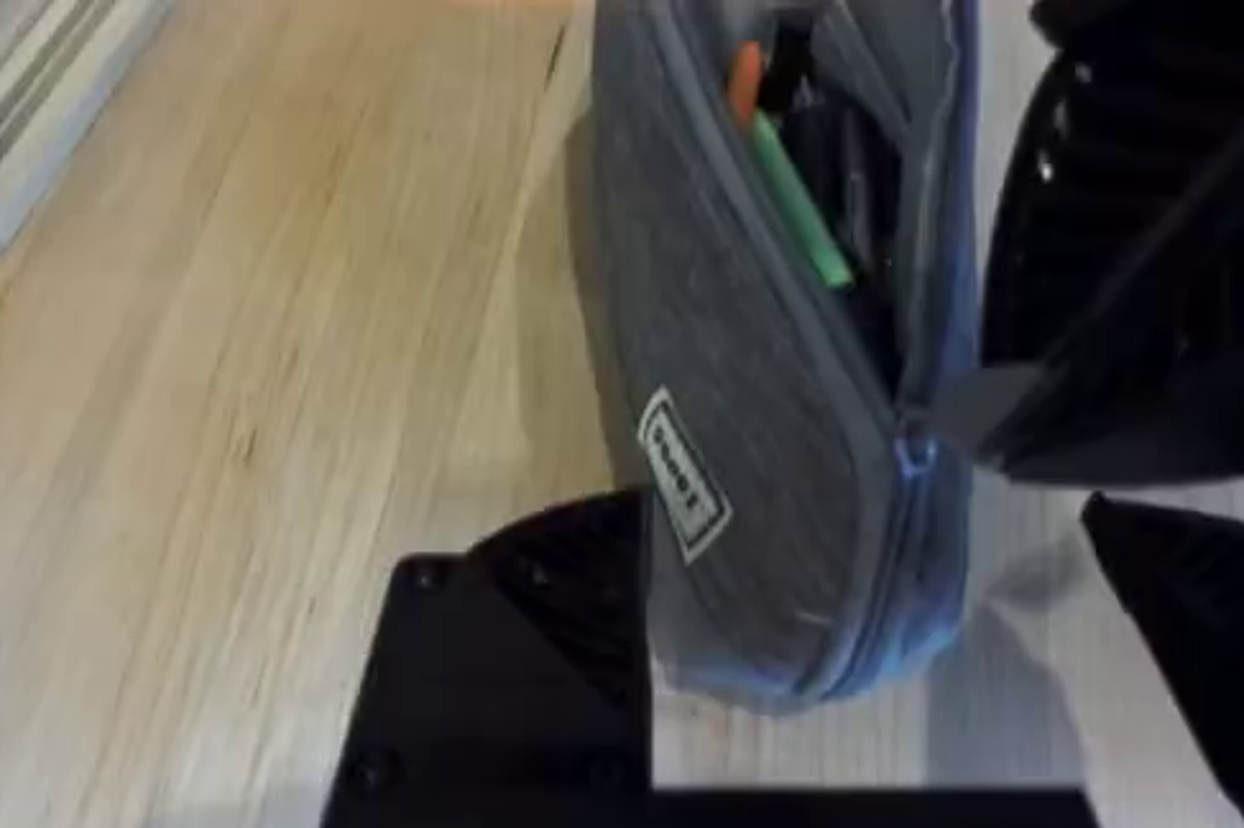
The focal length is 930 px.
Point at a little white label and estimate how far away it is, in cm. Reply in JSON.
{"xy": [693, 497], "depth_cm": 21.5}
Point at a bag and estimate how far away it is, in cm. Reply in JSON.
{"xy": [811, 481], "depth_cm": 20.7}
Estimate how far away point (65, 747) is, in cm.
23.3
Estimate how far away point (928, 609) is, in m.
0.20
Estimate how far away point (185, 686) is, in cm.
24.2
